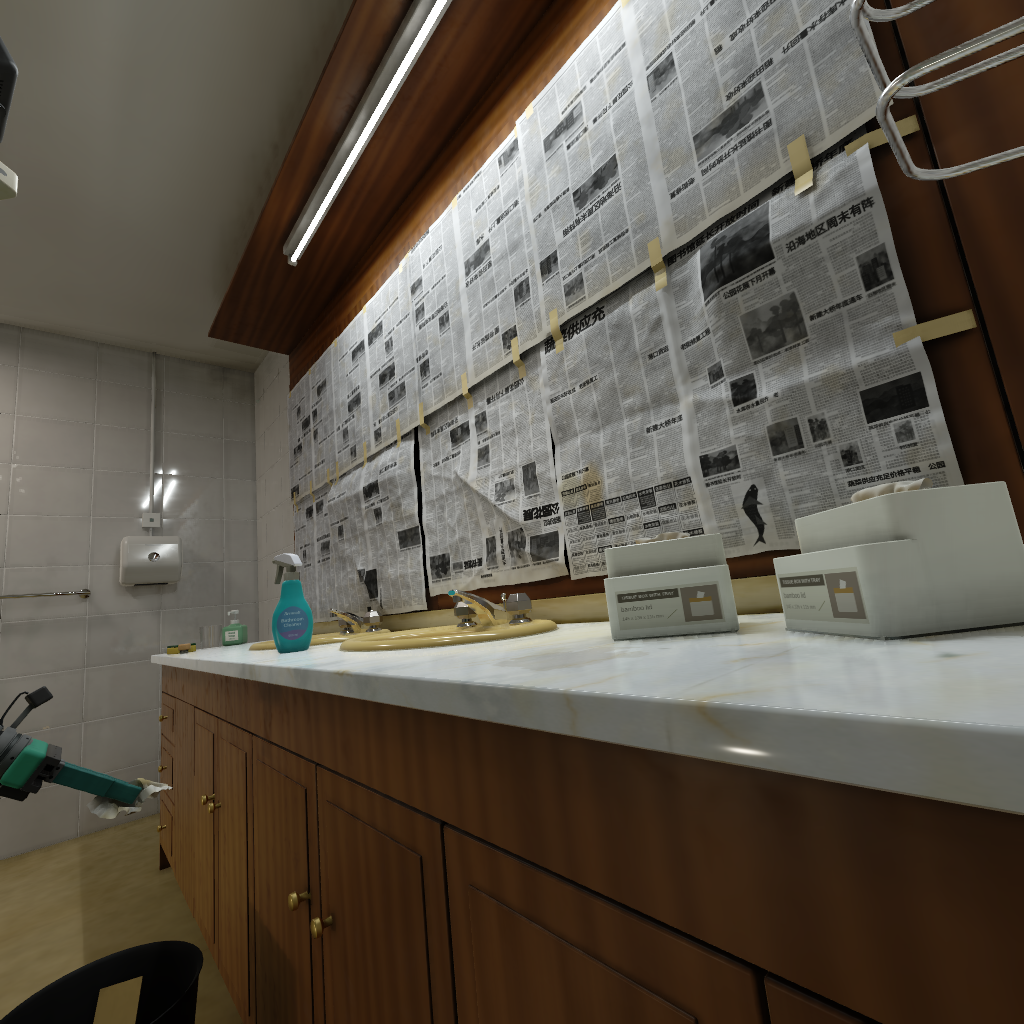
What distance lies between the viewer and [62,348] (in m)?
2.639

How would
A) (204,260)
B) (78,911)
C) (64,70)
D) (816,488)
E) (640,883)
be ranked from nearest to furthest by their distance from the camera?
1. (640,883)
2. (816,488)
3. (64,70)
4. (78,911)
5. (204,260)

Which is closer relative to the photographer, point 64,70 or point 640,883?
point 640,883

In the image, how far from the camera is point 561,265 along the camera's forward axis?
1112 mm

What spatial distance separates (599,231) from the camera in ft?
3.387

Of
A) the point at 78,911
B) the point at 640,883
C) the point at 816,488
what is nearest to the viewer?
the point at 640,883

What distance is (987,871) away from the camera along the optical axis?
20.3 centimetres

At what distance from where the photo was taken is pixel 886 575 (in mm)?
392

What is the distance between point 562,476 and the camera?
3.636ft

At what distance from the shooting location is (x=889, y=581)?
39.1 centimetres

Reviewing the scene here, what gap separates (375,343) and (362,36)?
81.6 cm

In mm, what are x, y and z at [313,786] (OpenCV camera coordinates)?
(-300, 416, 754)

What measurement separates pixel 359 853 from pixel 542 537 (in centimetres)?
69.5

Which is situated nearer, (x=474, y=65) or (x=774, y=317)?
(x=774, y=317)

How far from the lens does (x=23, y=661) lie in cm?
231.2

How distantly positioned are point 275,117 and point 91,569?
2278 millimetres

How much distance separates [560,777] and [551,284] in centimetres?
104.4

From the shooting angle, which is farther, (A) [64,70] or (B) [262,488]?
(B) [262,488]

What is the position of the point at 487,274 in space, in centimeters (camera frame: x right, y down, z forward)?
(-6.5, -63.1, 132.3)

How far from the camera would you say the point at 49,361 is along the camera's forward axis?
2.593m

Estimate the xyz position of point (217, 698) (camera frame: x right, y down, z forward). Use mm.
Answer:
(-744, 471, 1259)

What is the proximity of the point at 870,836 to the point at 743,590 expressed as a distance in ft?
1.976

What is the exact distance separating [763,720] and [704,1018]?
20.2 centimetres
